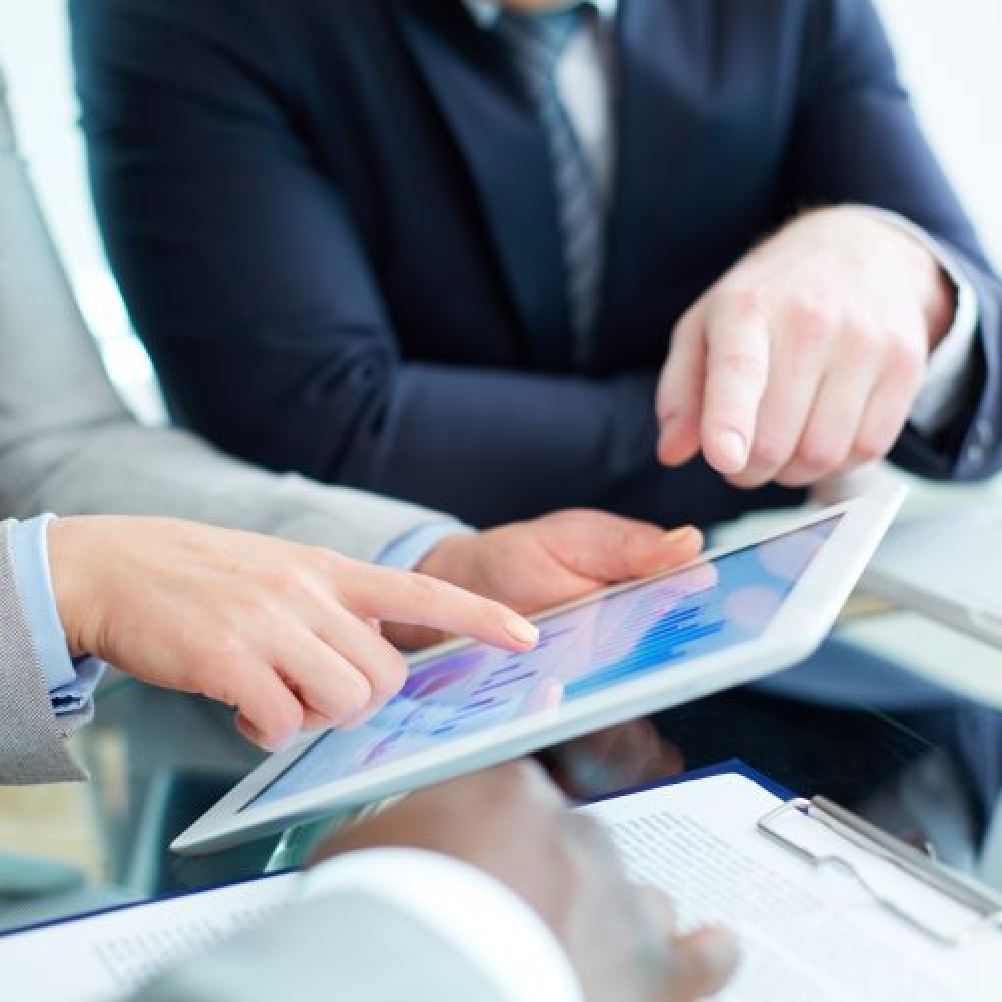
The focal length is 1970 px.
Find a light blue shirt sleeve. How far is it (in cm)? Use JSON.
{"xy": [47, 620], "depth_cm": 65.4}
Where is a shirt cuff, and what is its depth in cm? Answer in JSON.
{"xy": [952, 343], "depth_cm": 85.5}
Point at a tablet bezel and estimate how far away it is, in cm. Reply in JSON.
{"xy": [586, 710], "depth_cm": 55.6}
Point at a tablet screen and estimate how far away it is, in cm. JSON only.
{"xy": [566, 660], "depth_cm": 63.2}
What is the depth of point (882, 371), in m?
0.782
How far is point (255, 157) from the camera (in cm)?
95.9
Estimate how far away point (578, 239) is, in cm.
103.2
